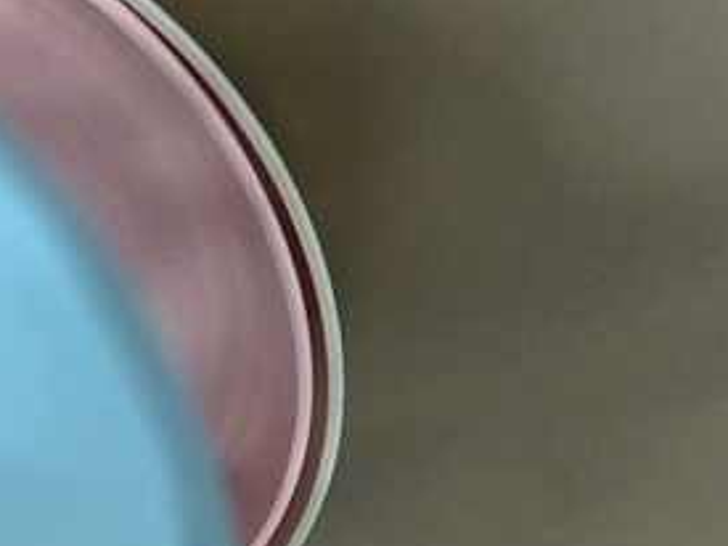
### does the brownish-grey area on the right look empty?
yes, it looks empty

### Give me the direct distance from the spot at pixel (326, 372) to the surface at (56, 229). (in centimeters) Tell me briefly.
About 7.3 cm, straight-line.

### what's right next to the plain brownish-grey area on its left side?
a round pinkish dish-like thing

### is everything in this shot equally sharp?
no, the blue shape's edge is blurry while the pale rim is sharper.

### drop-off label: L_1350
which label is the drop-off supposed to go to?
the drop-off label is L_1350.

